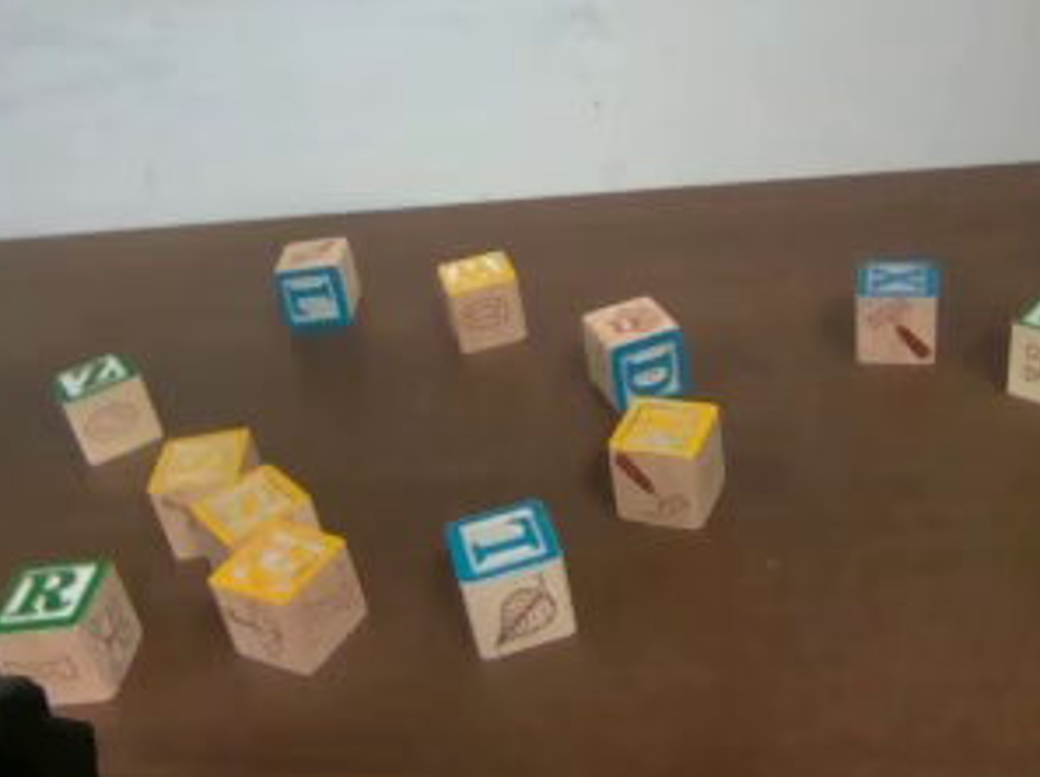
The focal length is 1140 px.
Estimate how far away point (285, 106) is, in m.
0.635
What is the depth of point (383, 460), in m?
0.439
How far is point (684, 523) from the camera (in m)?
0.382
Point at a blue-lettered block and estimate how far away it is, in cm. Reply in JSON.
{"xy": [632, 337], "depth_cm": 43.5}
